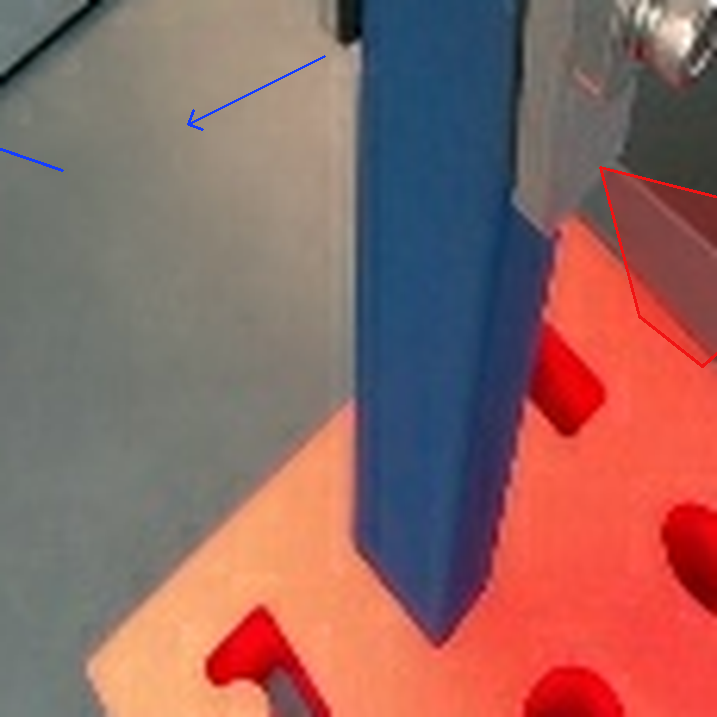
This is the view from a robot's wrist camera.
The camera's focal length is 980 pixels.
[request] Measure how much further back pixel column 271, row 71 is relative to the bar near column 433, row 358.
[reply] About 12.9 in further away.
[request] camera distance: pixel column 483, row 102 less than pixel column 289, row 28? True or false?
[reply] true
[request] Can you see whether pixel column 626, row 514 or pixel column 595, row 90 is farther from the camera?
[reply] Pixel column 626, row 514 is further away.
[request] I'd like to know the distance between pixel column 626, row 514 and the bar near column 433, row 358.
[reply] Close to 7.5 in.
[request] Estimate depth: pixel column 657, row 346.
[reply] The camera is 14.5 in from pixel column 657, row 346.
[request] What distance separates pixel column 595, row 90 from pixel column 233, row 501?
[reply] Roughly 12.4 in in a straight line.
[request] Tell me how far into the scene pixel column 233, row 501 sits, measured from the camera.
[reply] The camera is 16.1 in from pixel column 233, row 501.
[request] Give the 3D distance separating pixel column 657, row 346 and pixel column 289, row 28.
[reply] ~9.8 in
